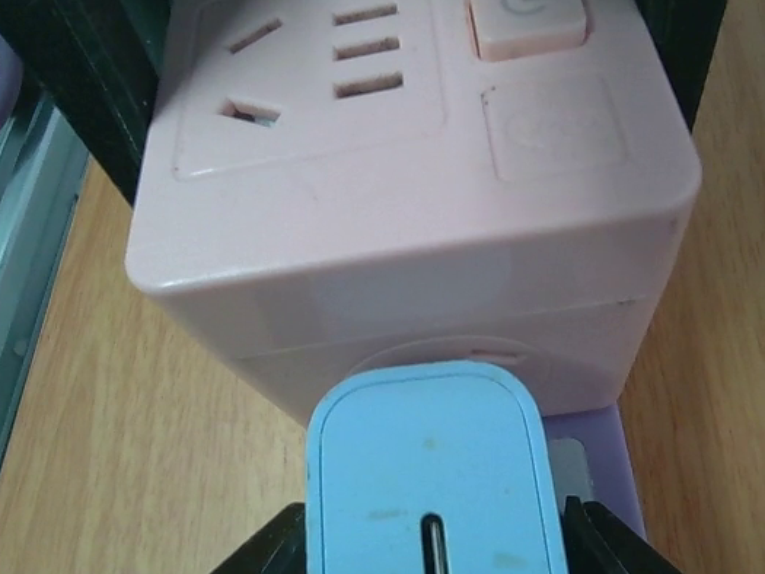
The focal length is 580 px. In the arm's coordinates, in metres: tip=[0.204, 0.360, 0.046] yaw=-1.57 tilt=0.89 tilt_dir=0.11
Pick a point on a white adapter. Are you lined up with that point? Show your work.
White adapter: pixel (394, 174)
Where the gripper would land if it went straight down: (443, 533)
Gap right in the picture ≈ 0.002 m
Gap up in the picture ≈ 0.031 m
Picture right, in the arm's axes = (cos(yaw), sin(yaw)) = (cos(-1.57), sin(-1.57)) = (0.001, -1.000)
Picture up, in the arm's axes = (-sin(yaw), cos(yaw)) = (1.000, 0.001)
Move = gap right · picture right + gap up · picture up = 0.002 · (0.001, -1.000) + 0.031 · (1.000, 0.001) = (0.031, -0.002) m
Goal = tip + move = (0.204, 0.360) + (0.031, -0.002) = (0.235, 0.358) m
Length of the move = √(0.031² + (-0.002)²) = 0.031 m
Lined up (within 0.02 m)? 0.031 ≥ 0.02, so no
